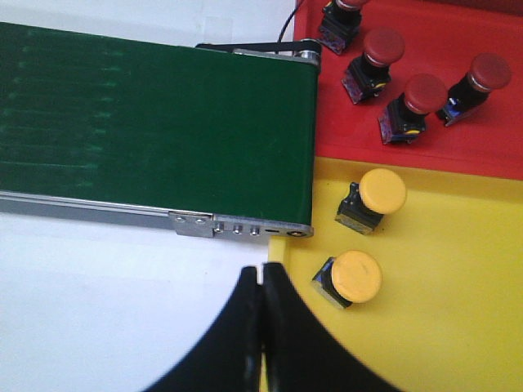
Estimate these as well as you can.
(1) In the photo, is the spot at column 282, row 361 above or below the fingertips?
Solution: below
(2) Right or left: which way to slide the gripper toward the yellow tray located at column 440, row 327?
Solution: right
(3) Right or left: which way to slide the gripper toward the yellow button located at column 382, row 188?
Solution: right
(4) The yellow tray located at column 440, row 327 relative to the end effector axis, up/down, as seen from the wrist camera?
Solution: 17.3 centimetres down
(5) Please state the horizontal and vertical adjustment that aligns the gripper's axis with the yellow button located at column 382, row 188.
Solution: 9.3 centimetres right, 4.3 centimetres down
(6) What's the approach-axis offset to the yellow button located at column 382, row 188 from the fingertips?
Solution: 20.2 centimetres
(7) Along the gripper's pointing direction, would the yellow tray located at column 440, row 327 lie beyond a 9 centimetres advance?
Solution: yes
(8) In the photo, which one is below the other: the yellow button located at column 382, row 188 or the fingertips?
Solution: the fingertips
